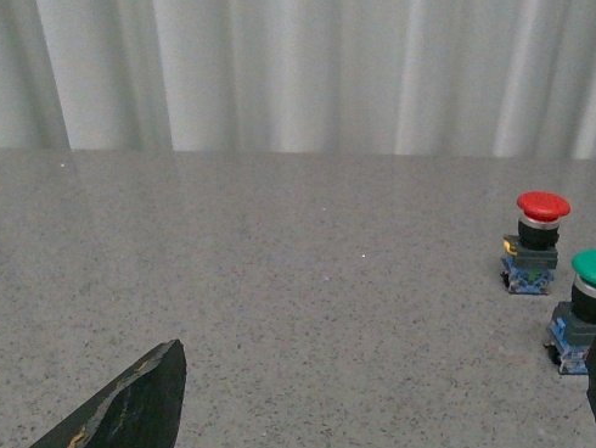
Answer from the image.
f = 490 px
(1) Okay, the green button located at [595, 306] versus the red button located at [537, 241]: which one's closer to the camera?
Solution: the green button
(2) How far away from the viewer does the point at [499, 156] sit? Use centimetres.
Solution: 68.4 centimetres
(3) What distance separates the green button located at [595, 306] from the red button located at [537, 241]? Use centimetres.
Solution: 9.3 centimetres
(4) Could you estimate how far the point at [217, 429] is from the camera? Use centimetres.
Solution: 26.6 centimetres
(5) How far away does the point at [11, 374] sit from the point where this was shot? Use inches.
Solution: 12.3 inches
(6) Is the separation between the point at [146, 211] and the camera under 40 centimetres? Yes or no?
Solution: no
